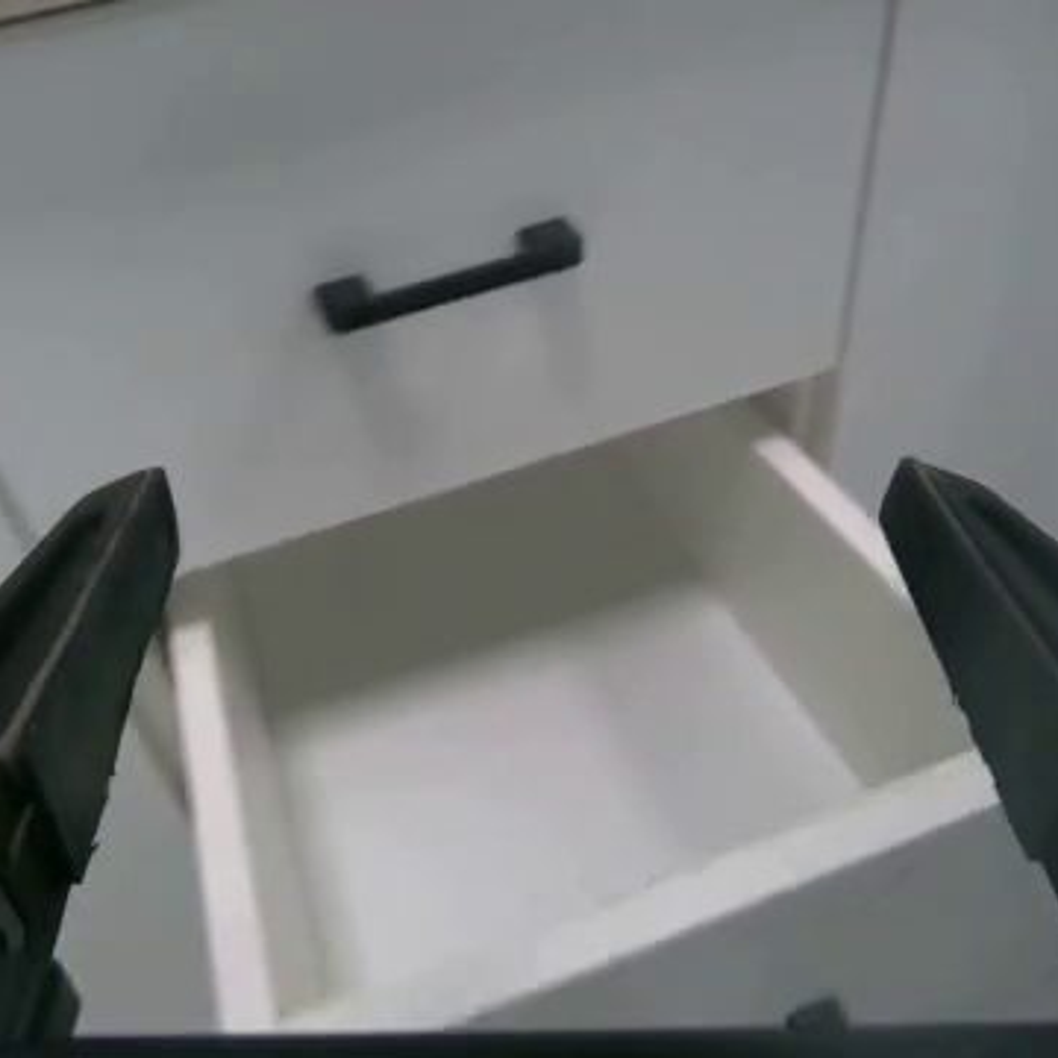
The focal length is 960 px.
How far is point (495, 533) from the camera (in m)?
0.648
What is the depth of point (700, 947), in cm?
28.8
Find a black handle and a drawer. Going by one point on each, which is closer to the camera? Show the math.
Black handle: pixel (548, 239), depth: about 35.1 cm
Drawer: pixel (130, 166), depth: about 30.3 cm
Depths: 30.3 < 35.1
Closer to the camera: drawer
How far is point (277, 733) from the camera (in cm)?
55.1
